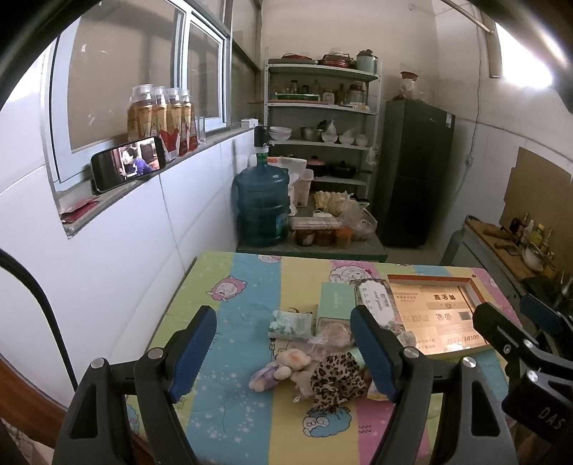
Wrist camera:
1. nearer the camera? the point at (188, 99) or the point at (359, 328)
The point at (359, 328) sits closer.
2. What's the depth to the point at (333, 253)?
Its depth is about 109.8 cm.
3. closer to camera: the point at (341, 325) or the point at (334, 121)?
The point at (341, 325) is closest.
4. Depth comparison between the point at (299, 335) and the point at (386, 245): which is farther?
The point at (386, 245) is farther.
